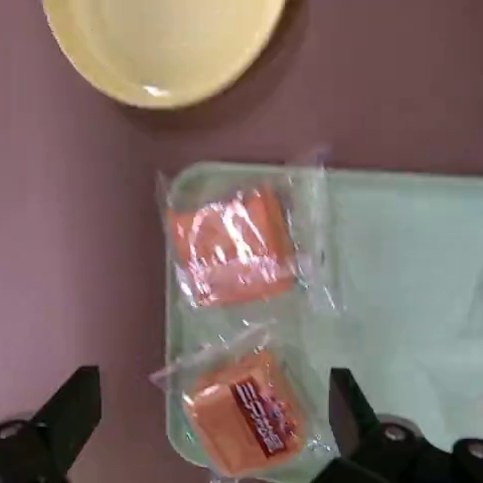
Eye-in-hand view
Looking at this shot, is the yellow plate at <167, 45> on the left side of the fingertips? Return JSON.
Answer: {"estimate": true}
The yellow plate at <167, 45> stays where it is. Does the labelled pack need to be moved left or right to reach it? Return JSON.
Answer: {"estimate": "left"}
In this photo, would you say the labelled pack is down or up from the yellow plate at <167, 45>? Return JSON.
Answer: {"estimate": "down"}
